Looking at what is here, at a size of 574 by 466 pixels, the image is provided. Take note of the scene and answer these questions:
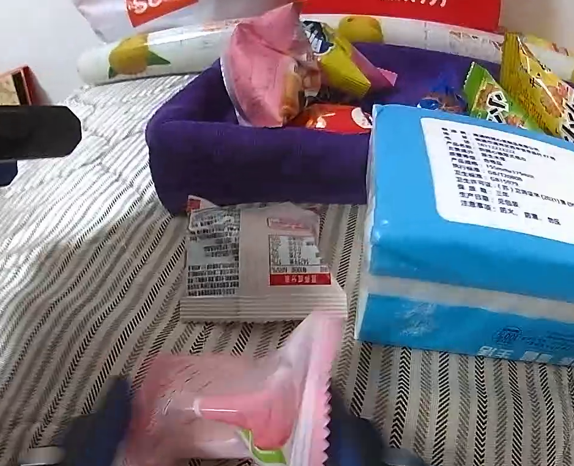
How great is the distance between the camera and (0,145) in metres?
0.085

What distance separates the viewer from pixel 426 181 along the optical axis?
114mm

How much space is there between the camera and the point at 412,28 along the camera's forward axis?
0.311 metres

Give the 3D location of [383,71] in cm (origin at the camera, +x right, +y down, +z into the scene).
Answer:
(8.9, -14.4, 30.6)

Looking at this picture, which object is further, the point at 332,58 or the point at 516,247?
the point at 332,58

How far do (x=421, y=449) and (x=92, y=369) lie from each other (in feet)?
0.423

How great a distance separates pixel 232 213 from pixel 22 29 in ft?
2.364

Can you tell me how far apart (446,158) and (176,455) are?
13.1 cm

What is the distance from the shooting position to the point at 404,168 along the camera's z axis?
0.394 feet

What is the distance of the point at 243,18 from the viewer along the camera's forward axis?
0.374 m

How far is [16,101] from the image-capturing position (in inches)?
23.42

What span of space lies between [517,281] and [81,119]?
395 mm

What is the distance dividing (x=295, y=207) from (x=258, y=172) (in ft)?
0.088

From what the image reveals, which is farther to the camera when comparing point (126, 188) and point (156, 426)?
point (126, 188)

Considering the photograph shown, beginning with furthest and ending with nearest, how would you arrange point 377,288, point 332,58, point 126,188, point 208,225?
point 332,58 > point 126,188 > point 208,225 > point 377,288

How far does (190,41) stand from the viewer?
0.356 meters

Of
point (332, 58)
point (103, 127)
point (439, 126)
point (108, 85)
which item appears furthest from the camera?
point (108, 85)

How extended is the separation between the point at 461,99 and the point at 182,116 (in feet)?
0.549

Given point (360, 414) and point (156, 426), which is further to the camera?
point (360, 414)

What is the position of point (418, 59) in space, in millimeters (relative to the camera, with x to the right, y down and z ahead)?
(129, -167, 318)

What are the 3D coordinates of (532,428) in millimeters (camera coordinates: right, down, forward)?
(95, 66, 104)

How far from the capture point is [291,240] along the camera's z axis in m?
0.153

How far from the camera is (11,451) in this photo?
100 millimetres
